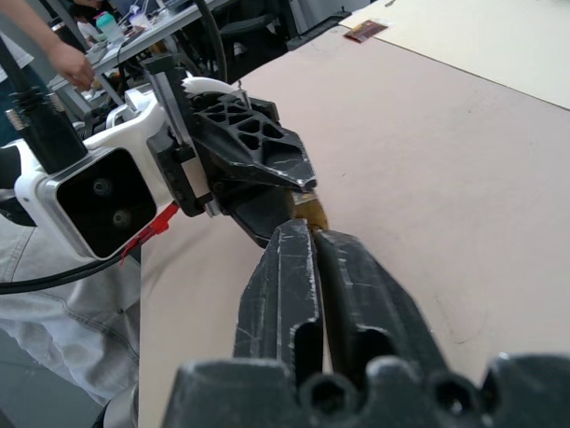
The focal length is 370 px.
does pixel column 179, row 131 sit closer to the lens than pixel column 190, row 350 does
Reply YES or NO.
YES.
what is distance of pixel column 133, row 99 to the camera
About 206 mm.
Pixel column 563, row 287 is how far from the camera?
About 197 mm.
Let me check the distance from pixel column 179, row 131 to pixel column 190, row 350.
About 175 mm.
farther from camera: pixel column 88, row 146 than pixel column 513, row 30? Reply YES or NO.
NO.
